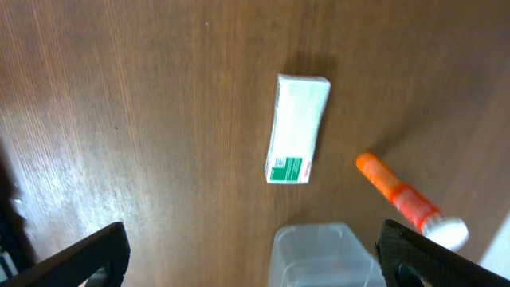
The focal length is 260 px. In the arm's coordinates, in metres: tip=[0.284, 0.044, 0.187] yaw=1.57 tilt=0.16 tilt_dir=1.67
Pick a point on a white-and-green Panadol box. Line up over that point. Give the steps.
White-and-green Panadol box: at (301, 91)
Going straight down, the gripper lands at: (224, 94)
Error right in the image: about 0.075 m
Error up in the image: about 0.010 m
Image right, in the arm's axes = (cos(yaw), sin(yaw)) = (cos(1.57), sin(1.57)) = (0.001, 1.000)
Image up, in the arm's axes = (-sin(yaw), cos(yaw)) = (-1.000, 0.001)
Move = error right * image right + error up * image up = 0.075 * (0.001, 1.000) + 0.010 * (-1.000, 0.001) = (-0.010, 0.075) m
New position = tip + move = (0.284, 0.044) + (-0.010, 0.075) = (0.274, 0.119) m
Length of the move = sqrt((-0.010)^2 + 0.075^2) = 0.076 m
Lined up before the move (within 0.02 m)? 0.076 >= 0.02, so no
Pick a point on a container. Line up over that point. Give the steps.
Container: at (321, 258)
Going straight down, the gripper lands at: (224, 94)
Error right in the image: about 0.104 m
Error up in the image: about -0.184 m
Image right, in the arm's axes = (cos(yaw), sin(yaw)) = (cos(1.57), sin(1.57)) = (0.001, 1.000)
Image up, in the arm's axes = (-sin(yaw), cos(yaw)) = (-1.000, 0.001)
Move = error right * image right + error up * image up = 0.104 * (0.001, 1.000) + (-0.184) * (-1.000, 0.001) = (0.184, 0.104) m
New position = tip + move = (0.284, 0.044) + (0.184, 0.104) = (0.468, 0.148) m
Length of the move = sqrt(0.184^2 + 0.104^2) = 0.211 m
Lined up before the move (within 0.02 m)? 0.211 >= 0.02, so no
